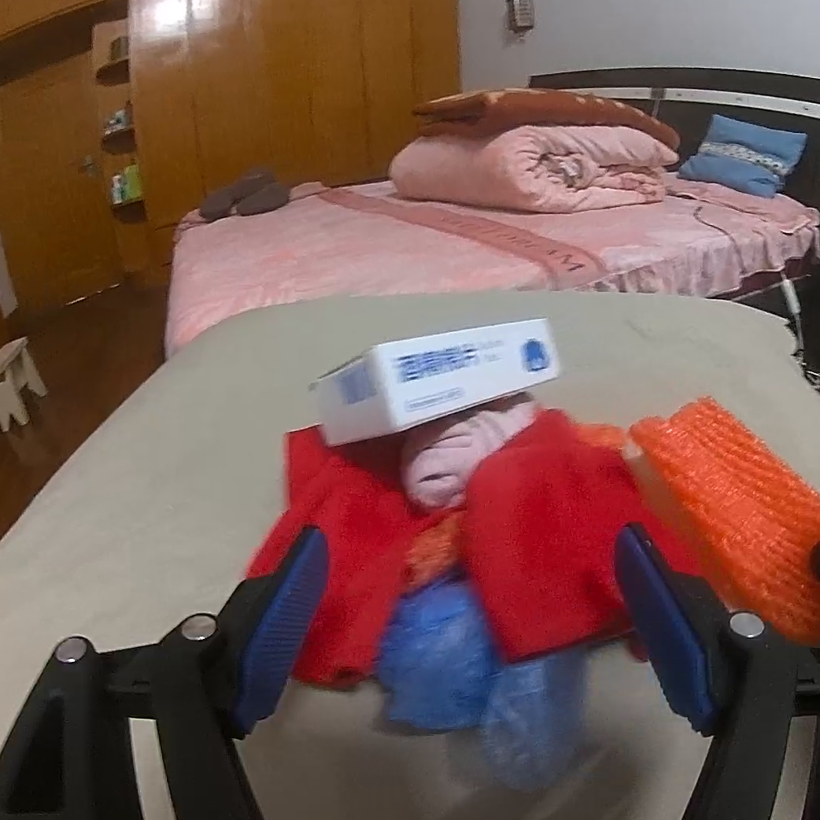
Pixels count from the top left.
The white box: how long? 11.5 cm
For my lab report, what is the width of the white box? 3.0 cm
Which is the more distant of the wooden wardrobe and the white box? the wooden wardrobe
